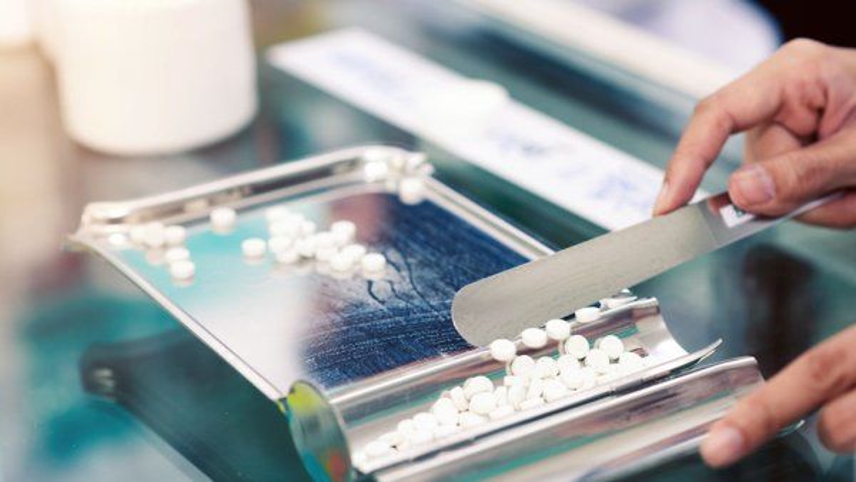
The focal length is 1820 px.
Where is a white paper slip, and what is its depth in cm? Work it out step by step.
Location: (477, 123)
Edge pixels: (277, 46), (651, 206)
Span in the image = sqrt((651 - 277)^2 + (206 - 46)^2) = 407 px
Actual span ≈ 18.0 cm
Distance = focal length * actual span / span in the image = 1820 * 18.0 / 407 = 80.5 cm
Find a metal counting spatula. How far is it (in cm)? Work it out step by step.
Location: (601, 267)
Edge pixels: (455, 321), (835, 196)
Span in the image = sqrt((835 - 455)^2 + (321 - 196)^2) = 400 px
Actual span ≈ 13.6 cm
Distance = focal length * actual span / span in the image = 1820 * 13.6 / 400 = 61.9 cm
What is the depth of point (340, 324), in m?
0.620
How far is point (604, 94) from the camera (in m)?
0.832
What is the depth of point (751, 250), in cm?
69.5
